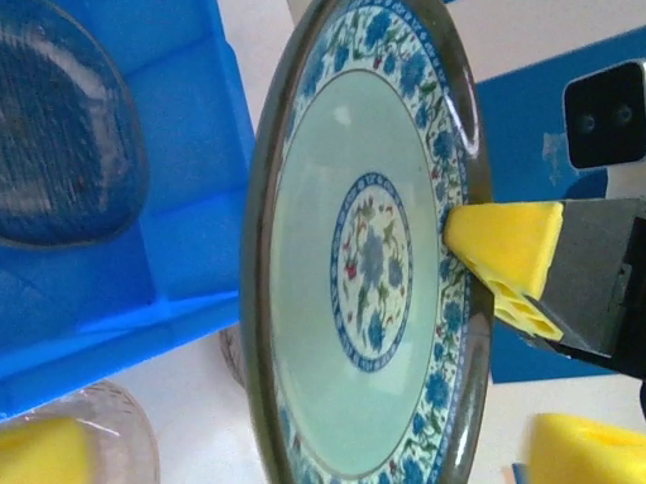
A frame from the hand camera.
From the camera's viewpoint, the farther of pixel column 181, row 62 and pixel column 558, row 128 is pixel column 558, row 128.
Of pixel column 637, row 320 and pixel column 62, row 447, the camera is farther from pixel column 637, row 320.
From where the picture was taken, pixel column 441, row 210 is about 0.182 m away.
The camera sees pixel column 173, row 135 at a depth of 0.315 m.
From where the picture was taken, pixel column 589, row 290 is about 0.180 m away.
Pixel column 441, row 210 and pixel column 589, row 290 are 0.059 m apart.
